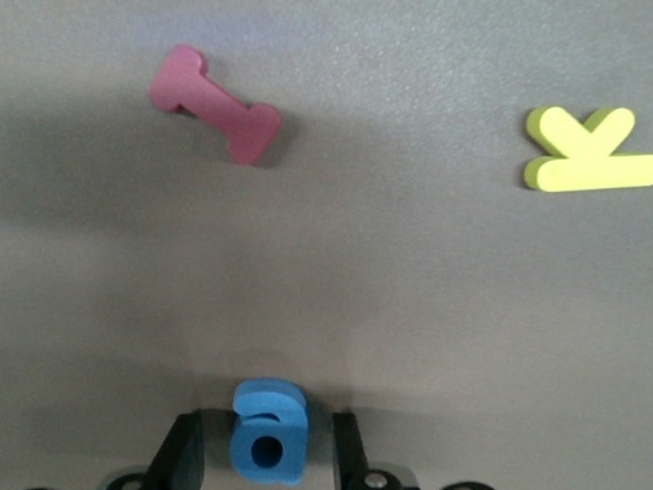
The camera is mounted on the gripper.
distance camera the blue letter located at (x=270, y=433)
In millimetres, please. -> 144 millimetres
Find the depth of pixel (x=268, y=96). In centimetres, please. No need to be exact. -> 13 centimetres
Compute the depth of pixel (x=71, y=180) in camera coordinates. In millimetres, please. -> 130 millimetres
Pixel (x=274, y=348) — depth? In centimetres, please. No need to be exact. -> 15 centimetres
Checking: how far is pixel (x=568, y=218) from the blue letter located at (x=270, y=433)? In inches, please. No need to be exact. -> 4 inches
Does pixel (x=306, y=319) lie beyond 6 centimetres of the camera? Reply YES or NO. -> YES
